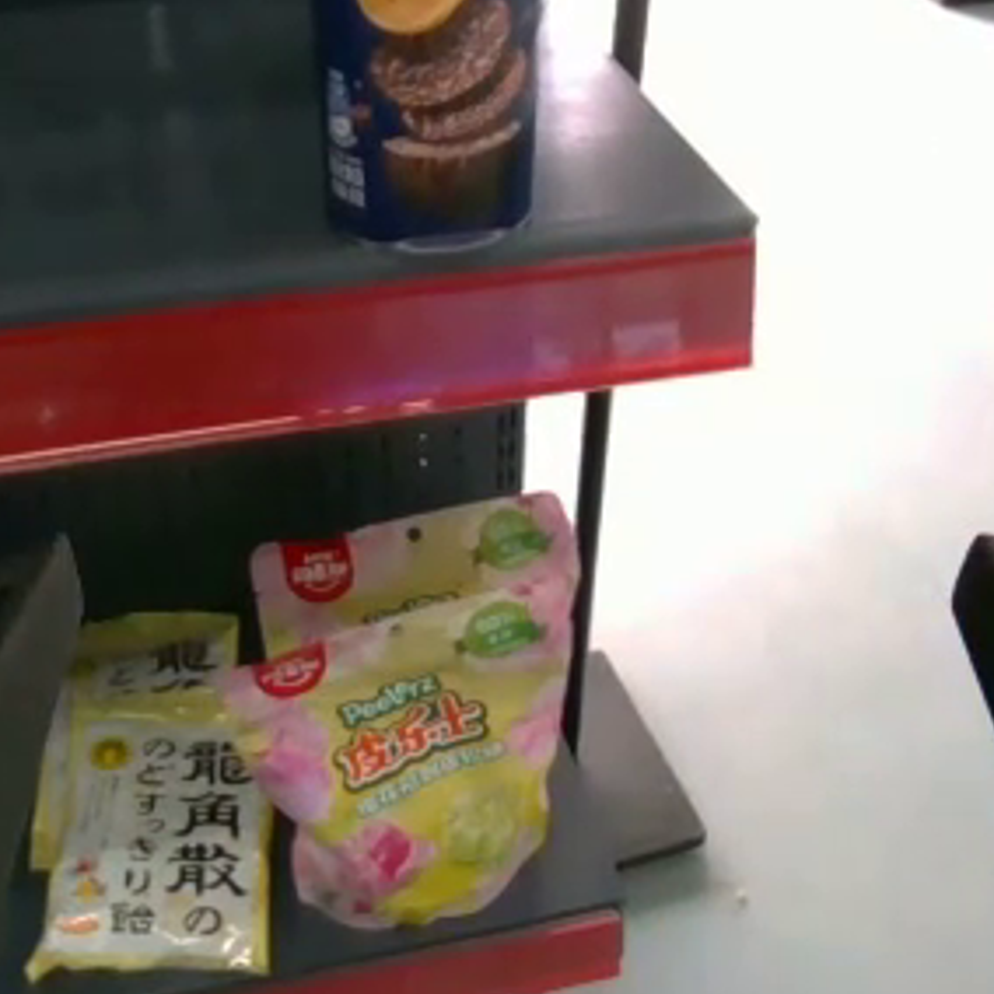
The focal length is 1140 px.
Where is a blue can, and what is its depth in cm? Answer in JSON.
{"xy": [421, 43], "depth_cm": 31.4}
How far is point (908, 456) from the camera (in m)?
1.875
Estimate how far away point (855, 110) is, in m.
2.714
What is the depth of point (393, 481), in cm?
83.5
